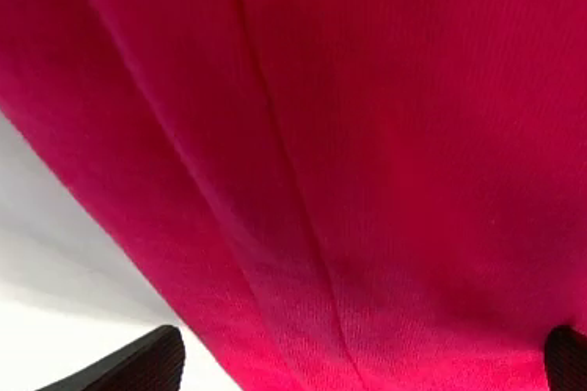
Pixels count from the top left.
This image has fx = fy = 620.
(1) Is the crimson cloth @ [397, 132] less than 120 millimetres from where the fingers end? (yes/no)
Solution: yes
